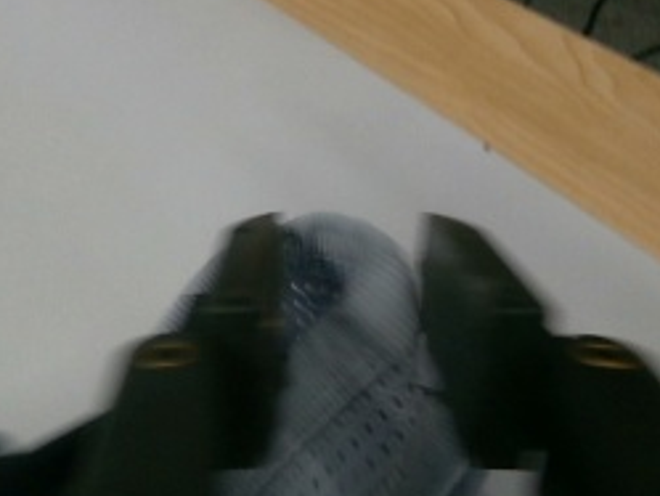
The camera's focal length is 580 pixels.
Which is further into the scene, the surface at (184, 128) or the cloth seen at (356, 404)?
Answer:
surface at (184, 128)
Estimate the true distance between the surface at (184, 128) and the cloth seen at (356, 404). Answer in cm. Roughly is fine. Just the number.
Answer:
15
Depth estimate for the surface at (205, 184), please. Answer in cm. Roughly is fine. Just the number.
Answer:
21
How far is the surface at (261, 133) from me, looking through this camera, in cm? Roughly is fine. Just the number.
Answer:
23
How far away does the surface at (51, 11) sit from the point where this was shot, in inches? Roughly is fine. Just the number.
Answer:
11
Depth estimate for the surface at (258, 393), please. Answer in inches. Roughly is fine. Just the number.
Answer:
3
